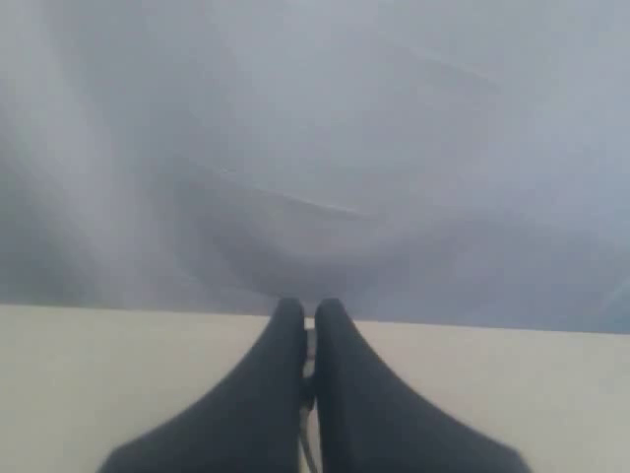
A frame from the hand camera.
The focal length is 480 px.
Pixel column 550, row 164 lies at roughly 0.740 metres from the camera.
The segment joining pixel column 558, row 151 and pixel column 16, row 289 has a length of 0.850 metres.
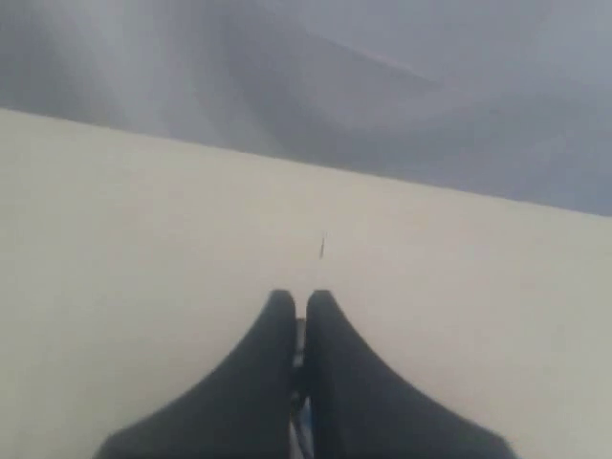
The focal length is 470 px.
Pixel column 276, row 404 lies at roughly 0.067 metres from the camera.
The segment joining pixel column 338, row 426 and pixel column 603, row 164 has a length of 0.709 metres.
